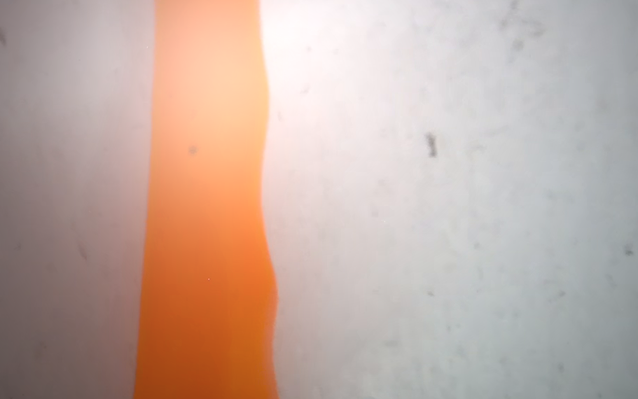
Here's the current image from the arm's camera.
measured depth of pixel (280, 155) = 90 millimeters
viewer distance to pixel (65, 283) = 82 millimeters
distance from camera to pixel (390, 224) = 97 millimeters
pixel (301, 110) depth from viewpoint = 90 millimeters
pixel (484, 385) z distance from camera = 106 millimeters
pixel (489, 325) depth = 105 millimeters
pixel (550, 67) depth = 101 millimeters
